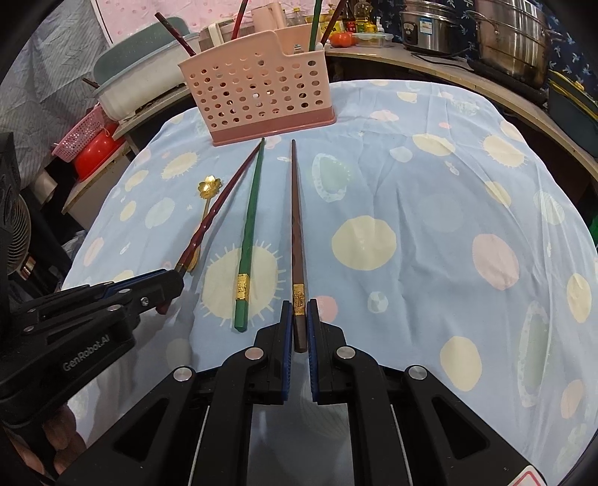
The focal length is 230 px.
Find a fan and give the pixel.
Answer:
(14, 224)

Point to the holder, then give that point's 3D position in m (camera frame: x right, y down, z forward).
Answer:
[258, 93], at (-0.054, -0.202, 0.243)

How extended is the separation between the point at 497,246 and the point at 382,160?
0.139m

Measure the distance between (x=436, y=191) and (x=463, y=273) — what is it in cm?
8.2

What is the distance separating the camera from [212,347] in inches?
5.45

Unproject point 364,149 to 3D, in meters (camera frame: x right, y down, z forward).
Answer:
(0.069, -0.110, 0.227)

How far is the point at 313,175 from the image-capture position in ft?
0.711

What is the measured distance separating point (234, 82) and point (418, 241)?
0.275 m

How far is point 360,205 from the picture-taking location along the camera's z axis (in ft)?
0.605

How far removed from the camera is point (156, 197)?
0.860 feet

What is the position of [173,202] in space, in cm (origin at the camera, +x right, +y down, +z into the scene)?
(-15.3, -6.0, 24.6)

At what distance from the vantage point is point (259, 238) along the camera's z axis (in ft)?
0.605

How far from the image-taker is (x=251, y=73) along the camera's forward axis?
0.215m

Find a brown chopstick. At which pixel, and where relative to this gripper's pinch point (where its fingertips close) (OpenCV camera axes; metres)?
(295,209), offset (-0.006, -0.070, 0.054)

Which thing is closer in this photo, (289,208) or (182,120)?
(289,208)

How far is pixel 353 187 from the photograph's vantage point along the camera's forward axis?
19.8 cm

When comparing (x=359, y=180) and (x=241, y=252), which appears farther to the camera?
(x=359, y=180)

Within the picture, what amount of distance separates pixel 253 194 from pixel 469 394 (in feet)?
0.777

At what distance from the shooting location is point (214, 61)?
0.646ft

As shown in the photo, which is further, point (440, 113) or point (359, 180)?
point (440, 113)
